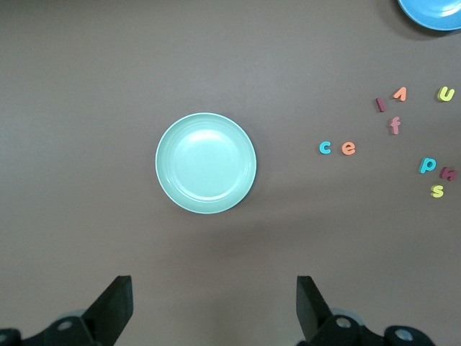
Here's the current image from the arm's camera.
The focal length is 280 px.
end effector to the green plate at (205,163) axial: 40.2 centimetres.
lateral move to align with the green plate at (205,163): 4.5 centimetres left.
